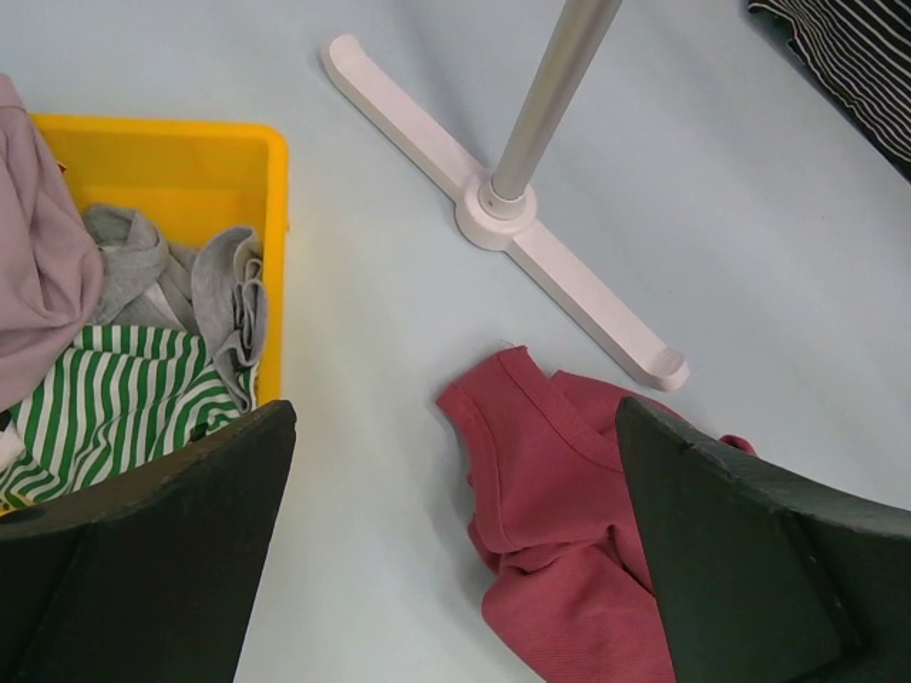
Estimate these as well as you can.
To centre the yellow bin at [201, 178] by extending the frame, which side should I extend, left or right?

Left

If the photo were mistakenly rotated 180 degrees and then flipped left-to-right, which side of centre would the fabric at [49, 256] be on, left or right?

Left

